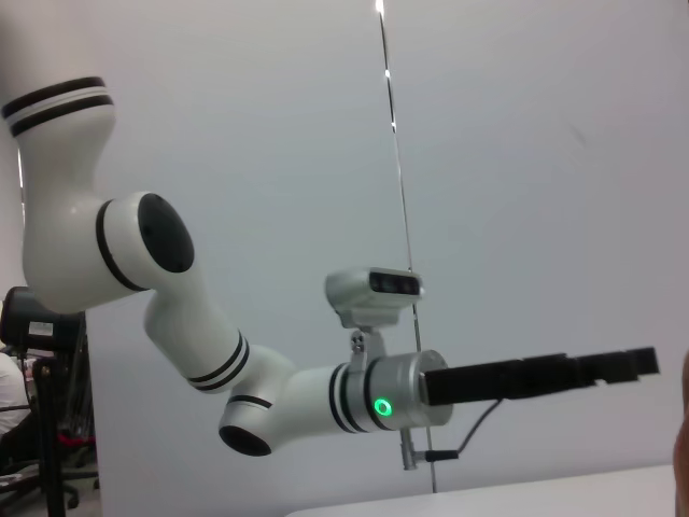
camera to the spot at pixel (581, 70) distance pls Around 82.2 cm
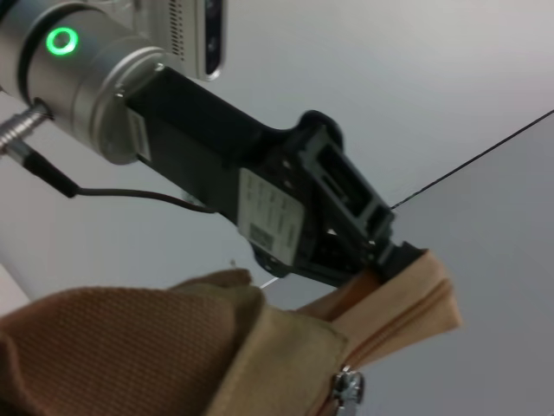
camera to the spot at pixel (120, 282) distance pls Around 71.5 cm
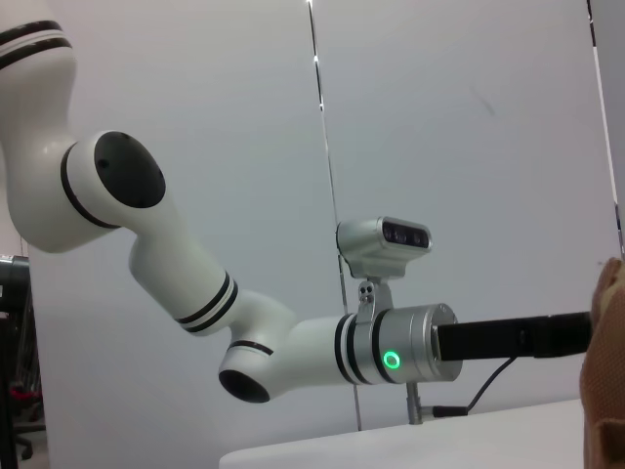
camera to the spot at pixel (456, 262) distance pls Around 83.5 cm
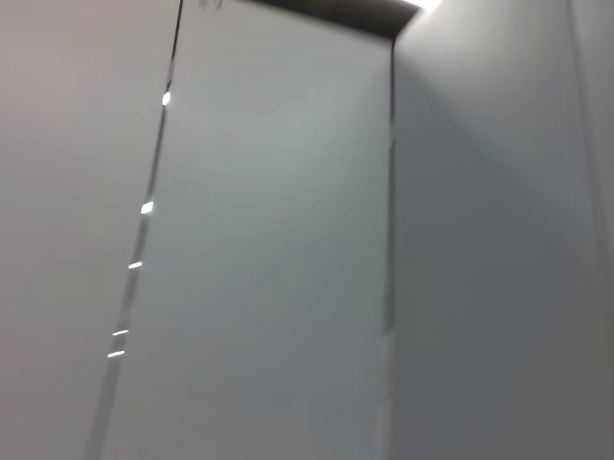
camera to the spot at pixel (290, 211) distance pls Around 88.7 cm
